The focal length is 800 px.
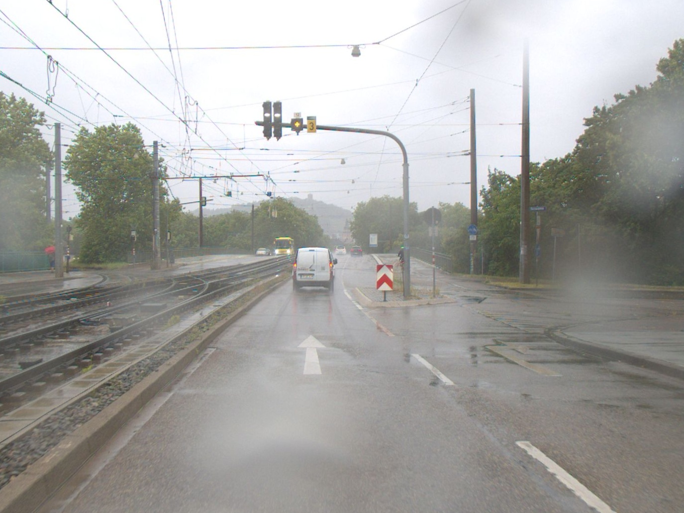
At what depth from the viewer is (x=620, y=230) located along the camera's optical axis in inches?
1703

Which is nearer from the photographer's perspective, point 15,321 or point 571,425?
point 571,425

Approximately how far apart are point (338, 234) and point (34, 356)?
13.9m

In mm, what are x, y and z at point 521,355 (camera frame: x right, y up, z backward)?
(2804, -1472, -12697)

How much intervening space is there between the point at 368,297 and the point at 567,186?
2765 cm

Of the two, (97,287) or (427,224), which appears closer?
(427,224)

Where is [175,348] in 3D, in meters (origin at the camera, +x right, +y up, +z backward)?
(-2.41, -1.27, -11.60)

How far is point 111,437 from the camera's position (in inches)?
256

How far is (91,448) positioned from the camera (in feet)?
19.2

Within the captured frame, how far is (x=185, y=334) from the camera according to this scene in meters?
13.4

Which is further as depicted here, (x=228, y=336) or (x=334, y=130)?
(x=334, y=130)

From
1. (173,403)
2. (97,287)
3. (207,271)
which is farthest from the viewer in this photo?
(207,271)

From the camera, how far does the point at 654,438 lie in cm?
697

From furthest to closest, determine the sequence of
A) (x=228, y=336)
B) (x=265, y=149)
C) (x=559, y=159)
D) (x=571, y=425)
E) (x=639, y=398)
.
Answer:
1. (x=559, y=159)
2. (x=265, y=149)
3. (x=228, y=336)
4. (x=639, y=398)
5. (x=571, y=425)

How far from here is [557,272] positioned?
154 ft

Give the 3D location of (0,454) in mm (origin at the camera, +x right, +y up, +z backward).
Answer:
(-2275, -1254, -5293)

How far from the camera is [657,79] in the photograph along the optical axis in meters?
40.3

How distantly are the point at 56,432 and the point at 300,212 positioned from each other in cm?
1890

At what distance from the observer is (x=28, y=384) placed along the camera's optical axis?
8.93 m

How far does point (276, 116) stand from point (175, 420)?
19.7 meters

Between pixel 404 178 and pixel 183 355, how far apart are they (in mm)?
16690

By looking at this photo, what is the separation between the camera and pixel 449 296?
2729 cm

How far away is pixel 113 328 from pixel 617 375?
9987 millimetres
